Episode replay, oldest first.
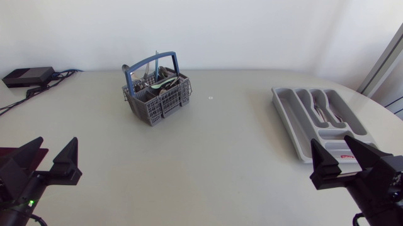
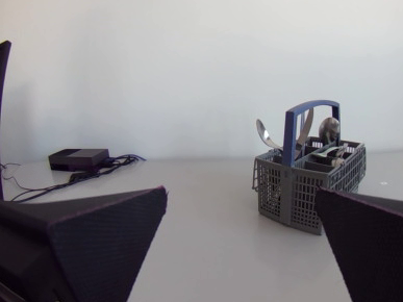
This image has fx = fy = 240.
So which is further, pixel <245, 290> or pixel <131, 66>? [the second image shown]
pixel <131, 66>
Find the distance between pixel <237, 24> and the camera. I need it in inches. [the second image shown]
approx. 27.2 inches
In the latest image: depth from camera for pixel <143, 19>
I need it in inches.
approx. 29.2 inches
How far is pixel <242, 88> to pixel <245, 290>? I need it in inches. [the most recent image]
approx. 24.5 inches
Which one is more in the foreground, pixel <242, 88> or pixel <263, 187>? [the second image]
pixel <263, 187>
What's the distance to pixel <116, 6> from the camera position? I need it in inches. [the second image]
approx. 29.4 inches
